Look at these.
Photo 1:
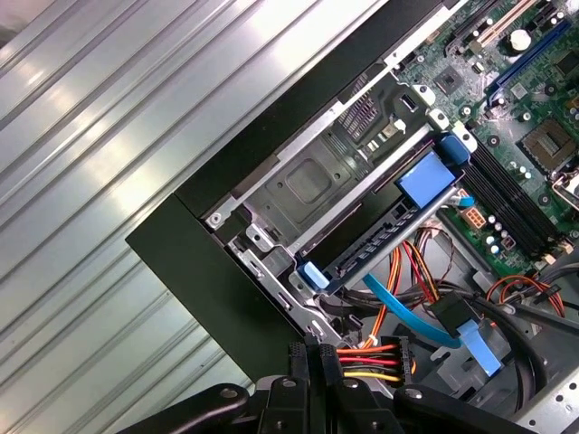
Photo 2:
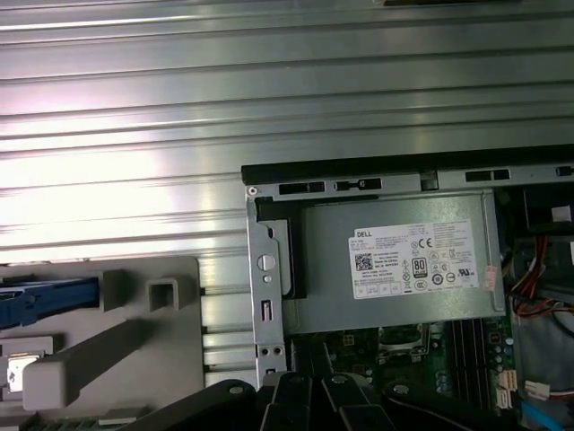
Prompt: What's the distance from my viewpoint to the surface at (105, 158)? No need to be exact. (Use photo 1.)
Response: approx. 14 inches

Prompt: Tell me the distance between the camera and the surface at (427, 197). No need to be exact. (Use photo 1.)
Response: approx. 8 inches

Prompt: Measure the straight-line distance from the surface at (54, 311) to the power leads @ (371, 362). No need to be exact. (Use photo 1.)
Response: approx. 13 inches

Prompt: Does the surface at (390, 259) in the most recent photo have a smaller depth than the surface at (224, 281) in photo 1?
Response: no

